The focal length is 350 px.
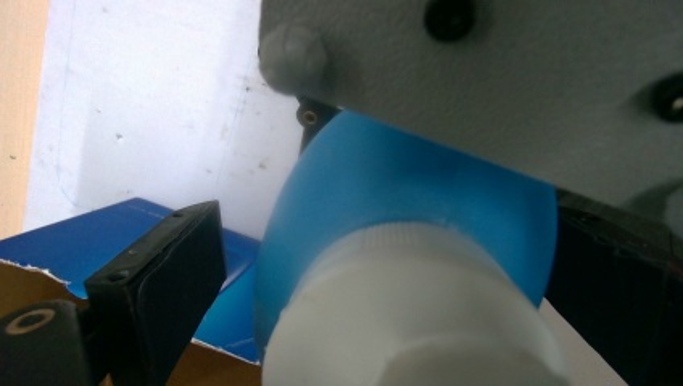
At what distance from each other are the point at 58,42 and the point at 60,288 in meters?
0.242

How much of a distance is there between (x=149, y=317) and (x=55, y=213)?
433 millimetres

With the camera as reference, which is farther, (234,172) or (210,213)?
(234,172)

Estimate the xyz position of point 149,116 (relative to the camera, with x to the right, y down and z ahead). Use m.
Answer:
(-0.198, -0.079, 0.356)

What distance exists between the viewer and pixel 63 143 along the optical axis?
0.372 meters

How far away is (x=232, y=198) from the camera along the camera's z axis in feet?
1.209

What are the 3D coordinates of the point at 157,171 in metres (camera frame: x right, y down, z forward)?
(-0.196, -0.024, 0.369)

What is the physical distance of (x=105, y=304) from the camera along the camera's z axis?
2.50 inches

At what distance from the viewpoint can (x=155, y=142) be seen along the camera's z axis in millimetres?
362

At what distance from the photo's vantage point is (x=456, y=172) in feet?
0.218

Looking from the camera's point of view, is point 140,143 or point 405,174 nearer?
point 405,174

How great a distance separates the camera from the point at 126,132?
36.2 centimetres

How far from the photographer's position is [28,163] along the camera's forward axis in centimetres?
39.2

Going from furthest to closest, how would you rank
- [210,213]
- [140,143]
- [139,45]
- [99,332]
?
1. [140,143]
2. [139,45]
3. [210,213]
4. [99,332]

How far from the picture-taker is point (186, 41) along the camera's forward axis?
335 mm

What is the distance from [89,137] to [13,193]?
0.135 m

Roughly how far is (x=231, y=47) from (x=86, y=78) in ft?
0.516

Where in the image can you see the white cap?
(411, 314)
